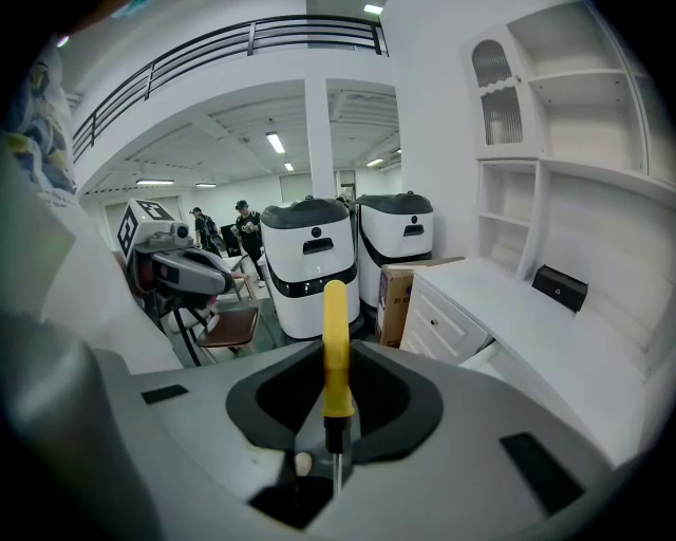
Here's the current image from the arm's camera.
What's the depth to the spot at <445, 207>? In meters, please. Just the number.
1.04

Please give distance of the spot at <207, 187> from the spot at <259, 206>. In meters, please. Just the number.
1.94

The spot at <300, 162> or the spot at <431, 156>: which one is farther away from the camera?
spot at <300, 162>

Between the spot at <227, 182> and the spot at <469, 264>, which is nearer the lens?
spot at <469, 264>

Compute the depth of the spot at <207, 187> in camera coordinates. In meters, please. Just the number.
3.91

Need depth of the spot at <259, 206> from the camera. In meters, please. Just the number.
4.43

